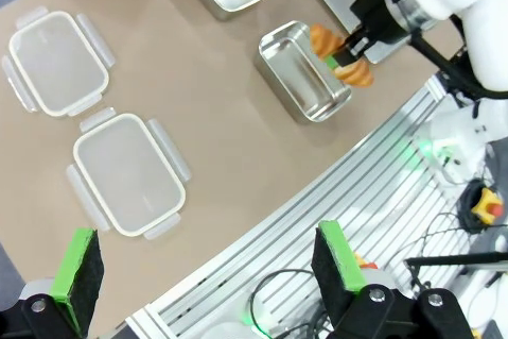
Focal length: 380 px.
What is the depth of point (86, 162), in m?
0.612
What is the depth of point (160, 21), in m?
0.709
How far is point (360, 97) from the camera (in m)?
0.770
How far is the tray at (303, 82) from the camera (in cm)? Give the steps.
True span ≈ 19.4 cm
Edges: (272, 32), (329, 116)
Span in pixels = √((329 - 272)² + (116 - 32)²) = 102 px
Distance from the camera = focal length × true span / span in pixels = 380 × 19.4 / 102 = 72.3 cm
